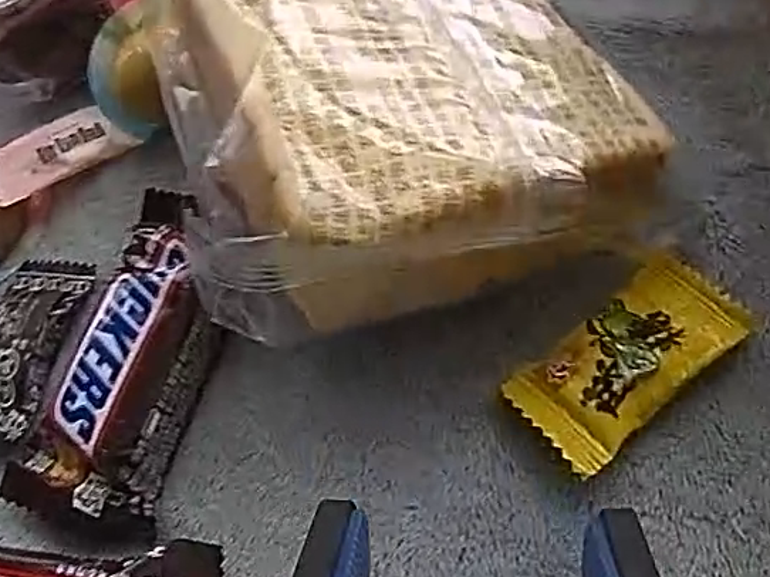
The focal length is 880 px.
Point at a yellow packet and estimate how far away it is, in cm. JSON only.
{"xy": [671, 326], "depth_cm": 16.8}
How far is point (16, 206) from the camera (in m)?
0.21
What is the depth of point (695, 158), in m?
0.19
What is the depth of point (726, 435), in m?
0.16
